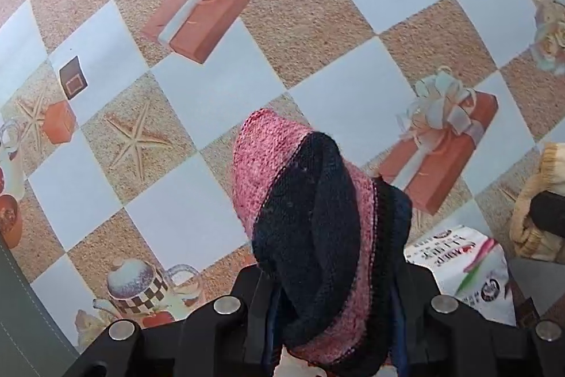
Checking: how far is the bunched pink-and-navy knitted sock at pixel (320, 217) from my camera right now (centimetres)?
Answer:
roughly 8.0 cm
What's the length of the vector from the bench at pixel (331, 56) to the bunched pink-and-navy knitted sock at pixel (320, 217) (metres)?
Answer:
roughly 0.151 m
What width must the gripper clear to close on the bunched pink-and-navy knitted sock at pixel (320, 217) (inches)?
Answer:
roughly 1.6 in
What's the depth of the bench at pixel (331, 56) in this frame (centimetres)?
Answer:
roughly 21.3 cm
